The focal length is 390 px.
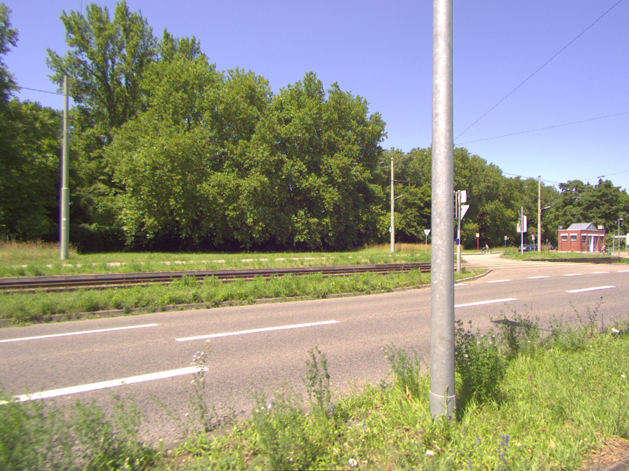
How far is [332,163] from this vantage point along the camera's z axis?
1761 inches

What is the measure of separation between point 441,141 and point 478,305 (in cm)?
721

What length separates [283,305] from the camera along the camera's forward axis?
364 inches

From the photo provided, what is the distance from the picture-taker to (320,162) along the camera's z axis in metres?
45.1

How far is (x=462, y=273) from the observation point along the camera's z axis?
53.6 feet

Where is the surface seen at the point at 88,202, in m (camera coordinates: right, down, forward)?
(-24.58, -3.43, 42.25)

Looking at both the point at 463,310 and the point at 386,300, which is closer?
the point at 463,310

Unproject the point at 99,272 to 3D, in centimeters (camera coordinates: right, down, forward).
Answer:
(-871, 146, 1568)

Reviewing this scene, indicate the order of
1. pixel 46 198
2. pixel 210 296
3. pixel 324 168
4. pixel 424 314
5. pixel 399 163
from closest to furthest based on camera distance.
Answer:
pixel 424 314, pixel 210 296, pixel 46 198, pixel 324 168, pixel 399 163

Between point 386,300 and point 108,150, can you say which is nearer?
point 386,300

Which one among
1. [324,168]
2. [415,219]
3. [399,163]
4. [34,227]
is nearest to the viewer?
[34,227]

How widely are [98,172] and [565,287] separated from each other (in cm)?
4836

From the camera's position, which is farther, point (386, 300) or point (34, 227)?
point (34, 227)

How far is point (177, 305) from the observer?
30.9 feet

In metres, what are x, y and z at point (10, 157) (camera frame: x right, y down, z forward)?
(-25.49, -6.28, 32.62)

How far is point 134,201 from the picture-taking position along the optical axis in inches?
1552

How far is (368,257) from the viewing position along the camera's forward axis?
79.6ft

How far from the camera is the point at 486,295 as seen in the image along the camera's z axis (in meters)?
10.9

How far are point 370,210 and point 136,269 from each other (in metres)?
38.9

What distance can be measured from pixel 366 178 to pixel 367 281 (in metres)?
47.4

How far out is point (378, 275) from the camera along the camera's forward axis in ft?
44.8

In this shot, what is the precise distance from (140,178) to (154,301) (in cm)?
3144

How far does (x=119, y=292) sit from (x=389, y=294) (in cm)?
730
